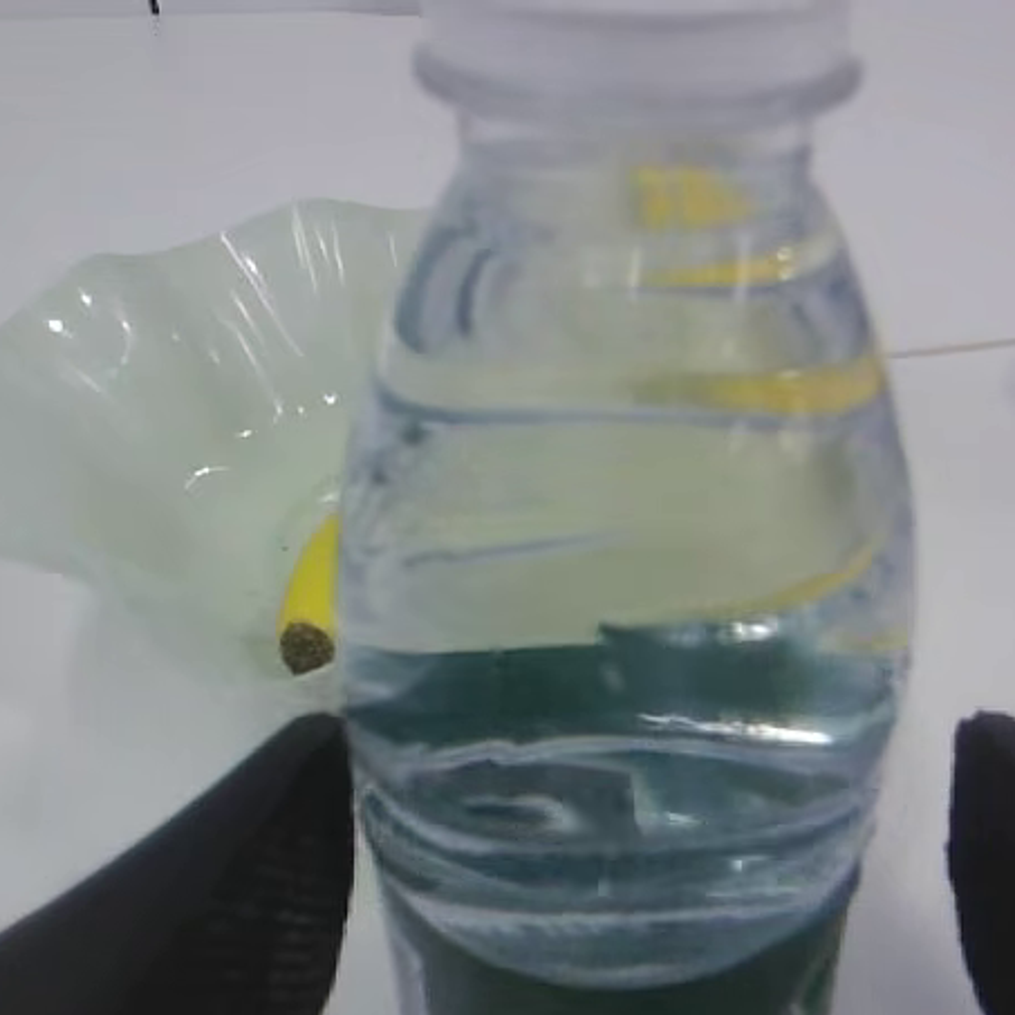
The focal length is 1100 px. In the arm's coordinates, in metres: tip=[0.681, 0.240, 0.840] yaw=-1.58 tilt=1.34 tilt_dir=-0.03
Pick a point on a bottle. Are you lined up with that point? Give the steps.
Bottle: pixel (626, 538)
Going straight down, the gripper lands: below the picture
Error right in the picture: about -0.001 m
Error up in the picture: about 0.158 m
Picture right, in the arm's axes = (cos(yaw), sin(yaw)) = (cos(-1.58), sin(-1.58)) = (-0.009, -1.000)
Picture up, in the arm's axes = (-sin(yaw), cos(yaw)) = (1.000, -0.009)
Move = error right * picture right + error up * picture up = -0.001 * (-0.009, -1.000) + 0.158 * (1.000, -0.009) = (0.158, 0.000) m
Goal = tip + move = (0.681, 0.240) + (0.158, 0.000) = (0.839, 0.240) m
Length of the move = sqrt(0.158^2 + 0.000^2) = 0.158 m
Lined up (within 0.02 m)? 0.158 >= 0.02, so no
